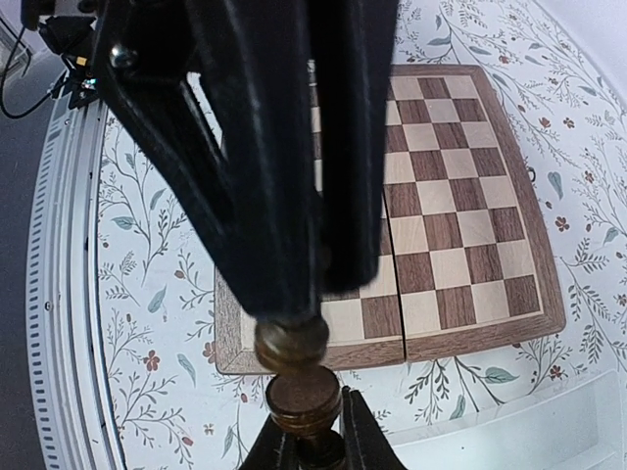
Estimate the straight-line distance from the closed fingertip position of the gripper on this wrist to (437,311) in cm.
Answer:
16.6

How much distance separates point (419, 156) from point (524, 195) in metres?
0.103

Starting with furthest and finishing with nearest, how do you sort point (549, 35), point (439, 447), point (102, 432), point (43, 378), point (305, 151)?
1. point (549, 35)
2. point (43, 378)
3. point (102, 432)
4. point (439, 447)
5. point (305, 151)

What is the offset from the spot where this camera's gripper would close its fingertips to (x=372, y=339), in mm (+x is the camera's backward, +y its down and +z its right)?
(-138, 25, 40)

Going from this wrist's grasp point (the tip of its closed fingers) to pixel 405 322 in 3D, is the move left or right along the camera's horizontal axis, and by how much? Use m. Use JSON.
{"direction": "right", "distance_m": 0.064}

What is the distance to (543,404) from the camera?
214 mm

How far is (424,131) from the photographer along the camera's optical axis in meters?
0.287

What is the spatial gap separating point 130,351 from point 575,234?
0.447 m

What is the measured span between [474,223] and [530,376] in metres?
0.143

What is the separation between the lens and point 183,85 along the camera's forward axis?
0.067 m

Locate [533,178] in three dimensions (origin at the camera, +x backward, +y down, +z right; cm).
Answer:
(-28.7, -5.5, 22.2)

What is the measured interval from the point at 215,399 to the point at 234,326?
2.83 inches

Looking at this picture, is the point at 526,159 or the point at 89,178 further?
the point at 89,178

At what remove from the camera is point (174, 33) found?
58 millimetres

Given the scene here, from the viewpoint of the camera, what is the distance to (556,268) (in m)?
0.255

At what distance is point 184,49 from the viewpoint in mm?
61

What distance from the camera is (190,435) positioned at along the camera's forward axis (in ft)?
0.787

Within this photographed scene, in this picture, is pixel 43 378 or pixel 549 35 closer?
pixel 43 378

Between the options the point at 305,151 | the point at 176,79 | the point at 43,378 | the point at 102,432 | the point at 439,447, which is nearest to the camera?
the point at 305,151

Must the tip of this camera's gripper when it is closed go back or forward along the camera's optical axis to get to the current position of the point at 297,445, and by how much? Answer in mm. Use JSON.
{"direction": "back", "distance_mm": 29}

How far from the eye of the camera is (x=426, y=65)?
1.037ft

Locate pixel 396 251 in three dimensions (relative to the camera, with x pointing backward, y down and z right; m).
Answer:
(-0.252, 0.014, 0.062)

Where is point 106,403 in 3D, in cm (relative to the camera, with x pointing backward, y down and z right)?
(-25.3, 16.7, -20.4)

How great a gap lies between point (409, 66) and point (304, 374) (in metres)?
0.340

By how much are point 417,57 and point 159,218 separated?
1.141 ft

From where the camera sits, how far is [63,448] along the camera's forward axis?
235 millimetres

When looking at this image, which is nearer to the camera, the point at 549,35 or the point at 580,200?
the point at 580,200
